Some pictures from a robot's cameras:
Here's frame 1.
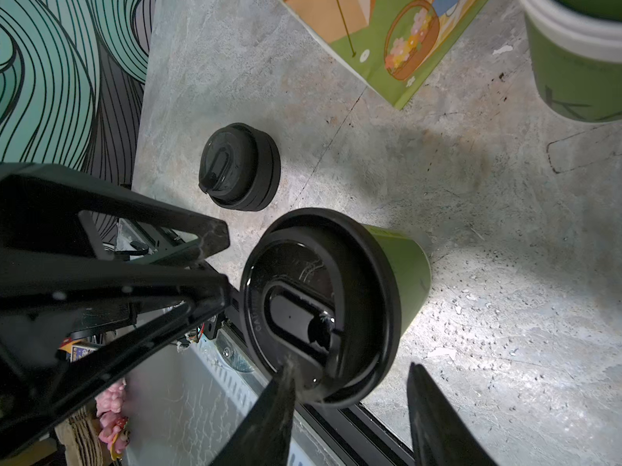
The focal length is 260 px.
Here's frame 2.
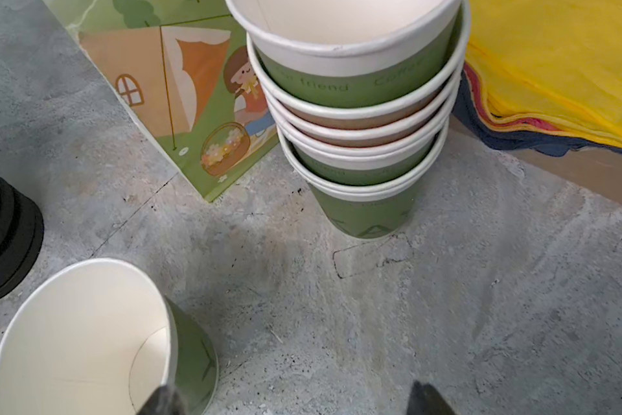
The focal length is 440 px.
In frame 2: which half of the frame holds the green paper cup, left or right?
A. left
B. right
A.
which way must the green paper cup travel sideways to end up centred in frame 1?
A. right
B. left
B.
